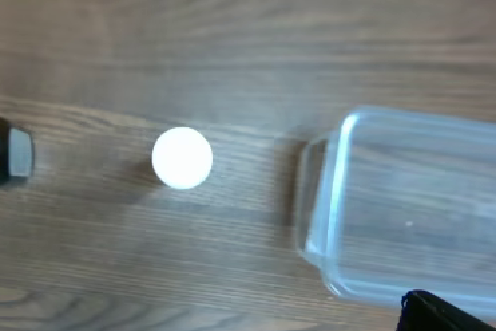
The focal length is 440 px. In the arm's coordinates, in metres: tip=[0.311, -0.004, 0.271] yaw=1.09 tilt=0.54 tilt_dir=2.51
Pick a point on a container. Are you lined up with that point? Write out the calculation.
Container: pixel (453, 205)
Where the gripper would land: (158, 213)
Gap right in the image ≈ 0.274 m
Gap up in the image ≈ 0.008 m
Image right, in the arm's axes = (cos(yaw), sin(yaw)) = (cos(1.09), sin(1.09)) = (0.462, 0.887)
Image up, in the arm's axes = (-sin(yaw), cos(yaw)) = (-0.887, 0.462)
Move = gap right × image right + gap up × image up = 0.274 × (0.462, 0.887) + 0.008 × (-0.887, 0.462) = (0.119, 0.247) m
Target = tip + move = (0.311, -0.004) + (0.119, 0.247) = (0.430, 0.243) m
Length of the move = √(0.119² + 0.247²) = 0.274 m
Lined up (within 0.02 m)? 0.274 ≥ 0.02, so no
